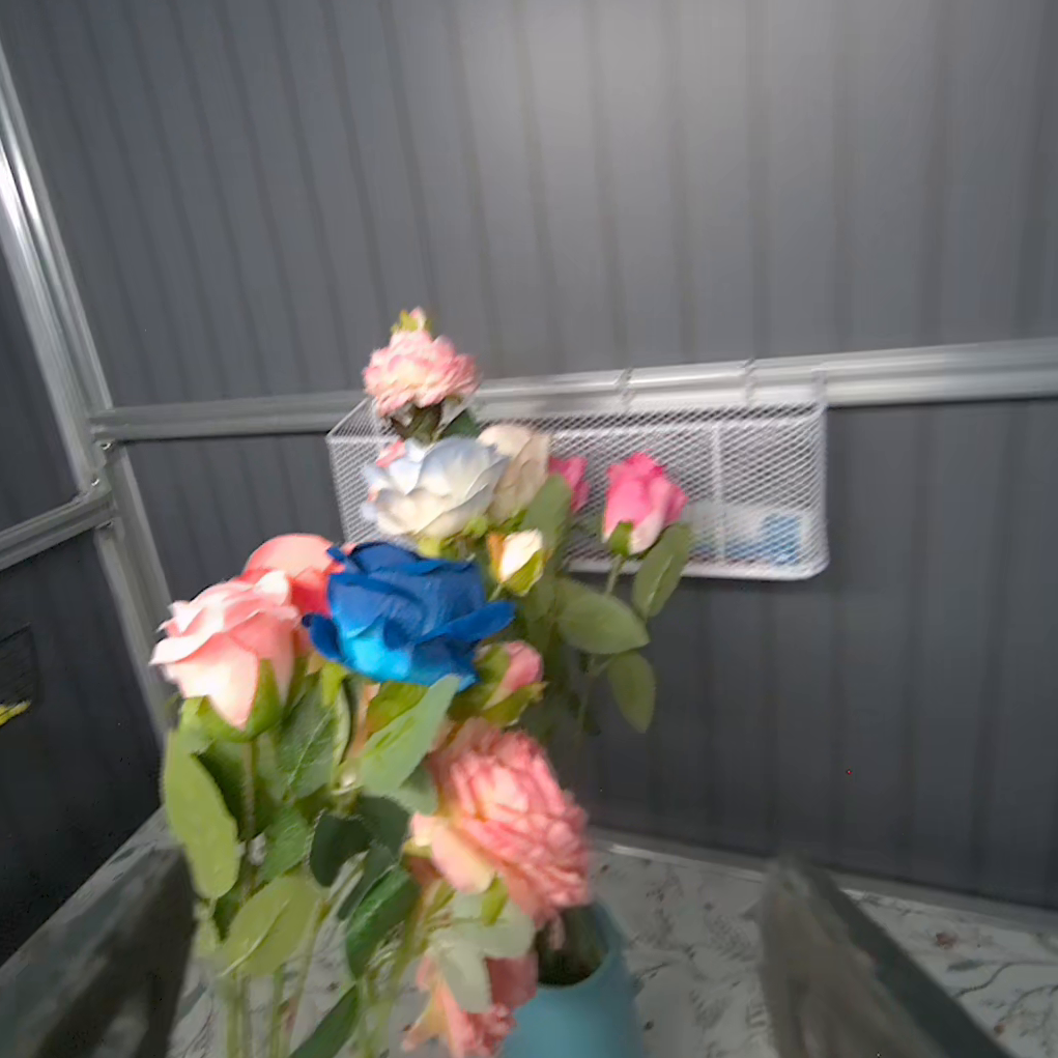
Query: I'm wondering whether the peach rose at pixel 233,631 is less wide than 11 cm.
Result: yes
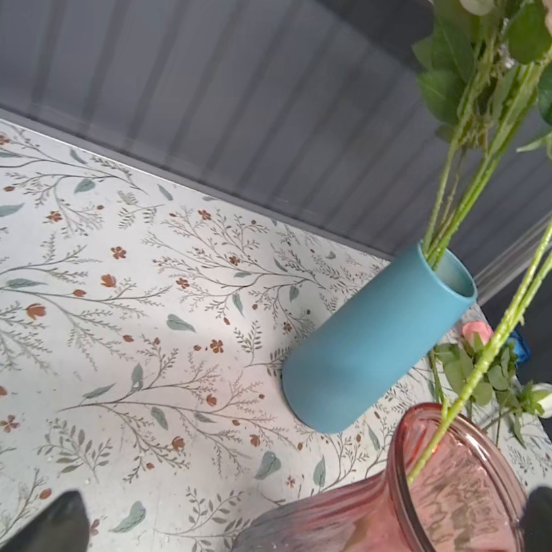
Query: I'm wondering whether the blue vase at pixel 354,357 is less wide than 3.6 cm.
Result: no
